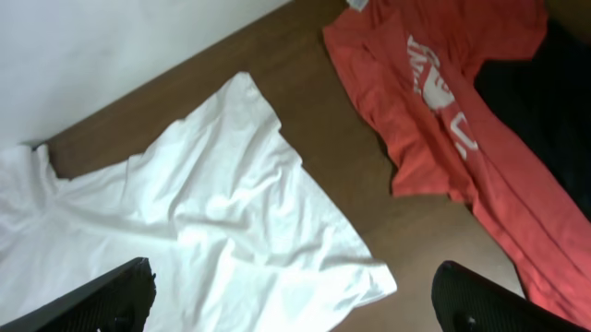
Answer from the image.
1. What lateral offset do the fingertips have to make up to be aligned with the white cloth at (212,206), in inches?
left 5 inches
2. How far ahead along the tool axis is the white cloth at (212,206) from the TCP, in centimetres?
34 centimetres
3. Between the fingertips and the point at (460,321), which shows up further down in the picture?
the point at (460,321)
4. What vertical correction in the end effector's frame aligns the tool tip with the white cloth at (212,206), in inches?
down 7 inches
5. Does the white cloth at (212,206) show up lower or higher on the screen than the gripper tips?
higher
